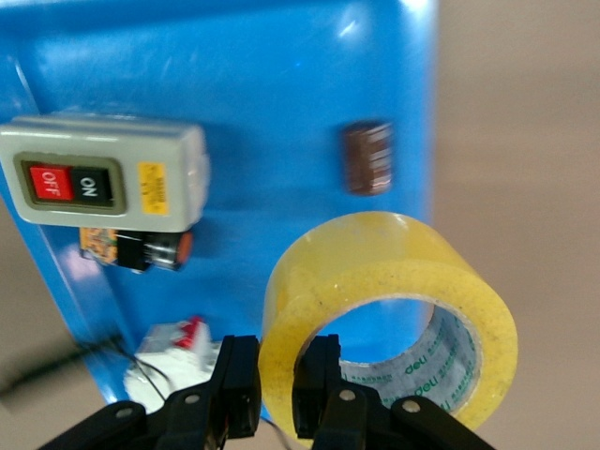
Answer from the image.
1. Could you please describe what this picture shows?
A black gripper is at a roll of yellowish tape over a blue tray, which also holds a grey switch box with red OFF and black ON buttons, a small brown cylinder, a black and orange object, and a white and red item near the edge.
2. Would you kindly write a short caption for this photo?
Black gripper jaws close around the side of a yellowish roll of tape.
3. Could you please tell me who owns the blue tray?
Sorry, the photo can't tell me.
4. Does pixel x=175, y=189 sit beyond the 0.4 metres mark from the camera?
no
